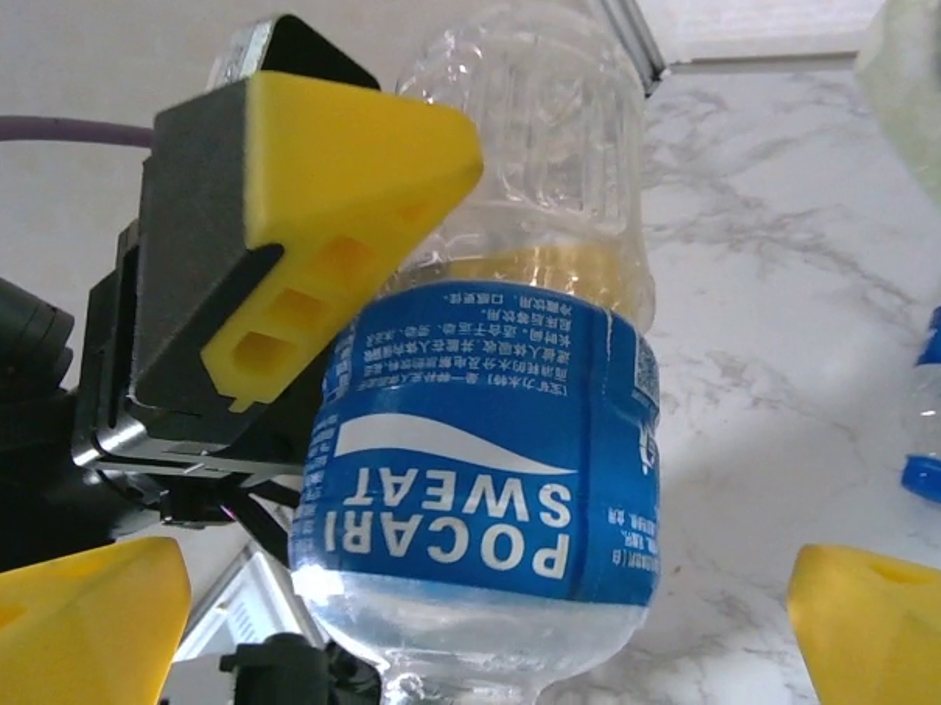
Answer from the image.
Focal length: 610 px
[request] Approach-axis distance from fingertips to the loose blue-capped bottle, please. In centimeters, please.
[reply] approximately 23.0 cm
[request] Does aligning the hand with the loose blue-capped bottle involve moving right? Answer yes or no.
[reply] yes
